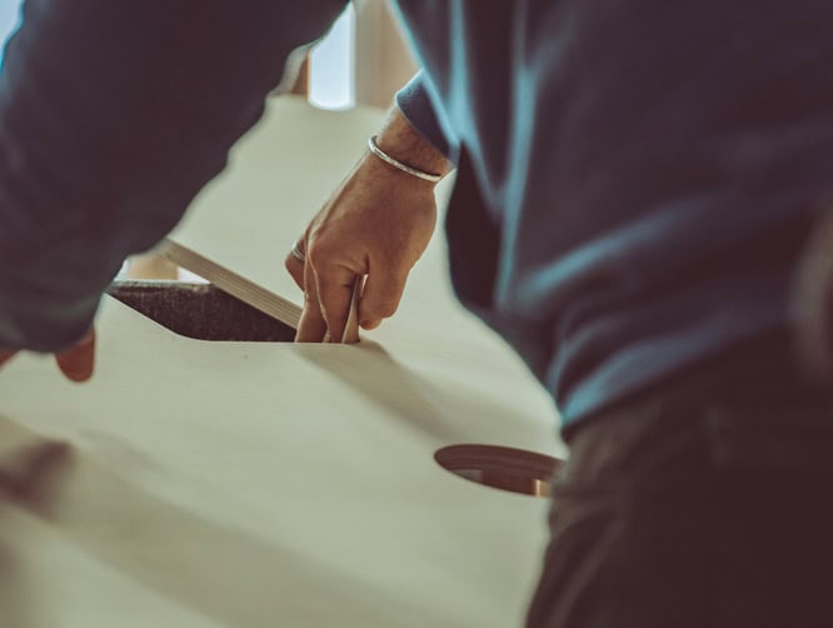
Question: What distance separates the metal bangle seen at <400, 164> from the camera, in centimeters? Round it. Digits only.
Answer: 113

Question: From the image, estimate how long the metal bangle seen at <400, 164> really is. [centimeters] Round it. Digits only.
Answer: 6

